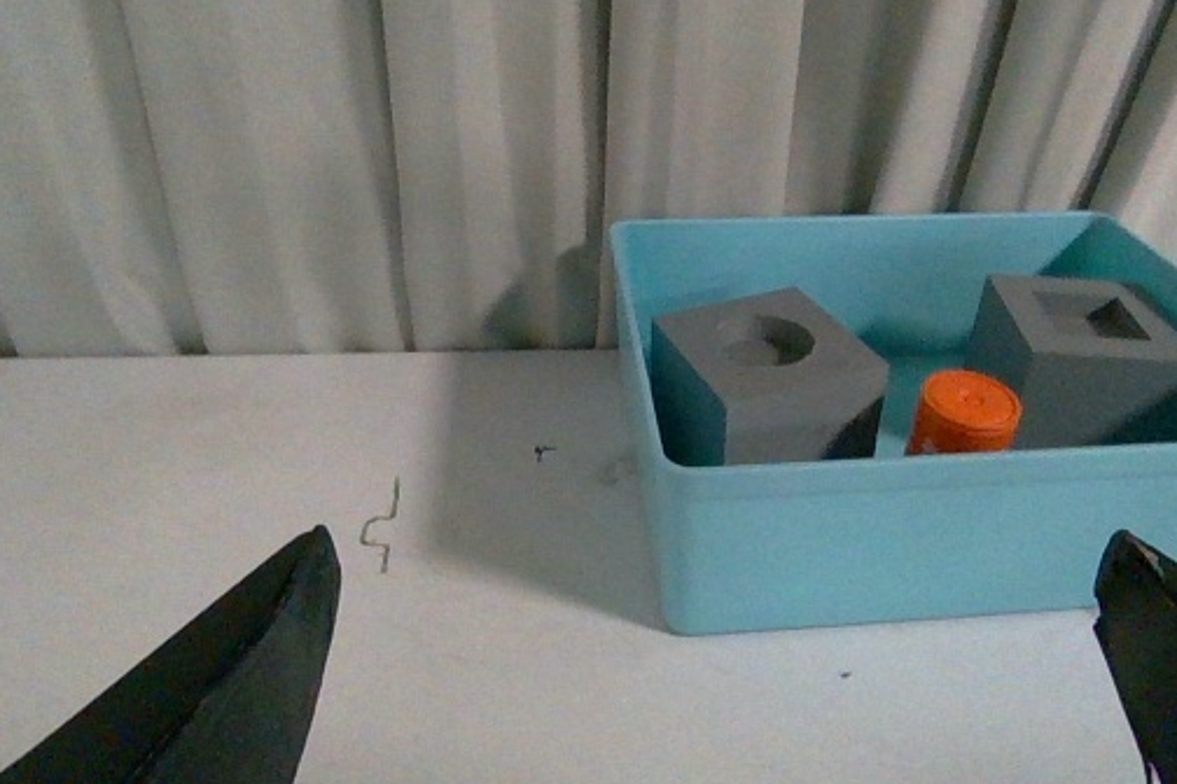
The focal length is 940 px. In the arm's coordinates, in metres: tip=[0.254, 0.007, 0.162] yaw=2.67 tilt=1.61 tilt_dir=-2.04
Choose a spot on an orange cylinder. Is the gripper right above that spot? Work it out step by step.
Orange cylinder: pixel (970, 411)
Where the gripper would land: below the picture
Error right in the picture ~ 0.166 m
Error up in the picture ~ 0.290 m
Picture right, in the arm's axes = (cos(yaw), sin(yaw)) = (cos(2.67), sin(2.67)) = (-0.891, 0.454)
Picture up, in the arm's axes = (-sin(yaw), cos(yaw)) = (-0.454, -0.891)
Move = error right * picture right + error up * picture up = 0.166 * (-0.891, 0.454) + 0.290 * (-0.454, -0.891) = (-0.280, -0.183) m
New position = tip + move = (0.254, 0.007) + (-0.280, -0.183) = (-0.026, -0.176) m
Distance to move = sqrt((-0.280)**2 + (-0.183)**2) = 0.334 m
Lined up (within 0.02 m)? 0.334 >= 0.02, so no
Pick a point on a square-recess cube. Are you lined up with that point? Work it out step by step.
Square-recess cube: pixel (1094, 360)
Where the gripper would land: below the picture
Error right in the picture ~ 0.242 m
Error up in the picture ~ 0.329 m
Picture right, in the arm's axes = (cos(yaw), sin(yaw)) = (cos(2.67), sin(2.67)) = (-0.891, 0.454)
Picture up, in the arm's axes = (-sin(yaw), cos(yaw)) = (-0.454, -0.891)
Move = error right * picture right + error up * picture up = 0.242 * (-0.891, 0.454) + 0.329 * (-0.454, -0.891) = (-0.365, -0.183) m
New position = tip + move = (0.254, 0.007) + (-0.365, -0.183) = (-0.111, -0.176) m
Distance to move = sqrt((-0.365)**2 + (-0.183)**2) = 0.408 m
Lined up (within 0.02 m)? 0.408 >= 0.02, so no
